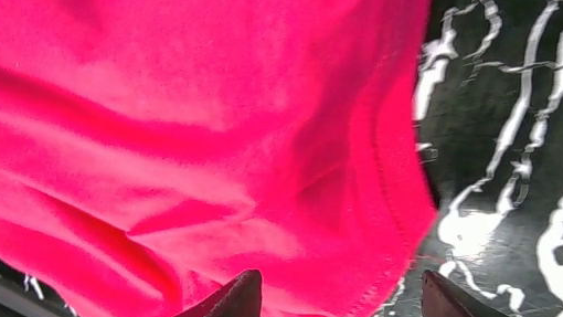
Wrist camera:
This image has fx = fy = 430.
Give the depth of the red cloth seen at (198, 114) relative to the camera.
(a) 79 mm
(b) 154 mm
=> b
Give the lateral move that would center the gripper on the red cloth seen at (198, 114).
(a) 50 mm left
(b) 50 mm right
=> a
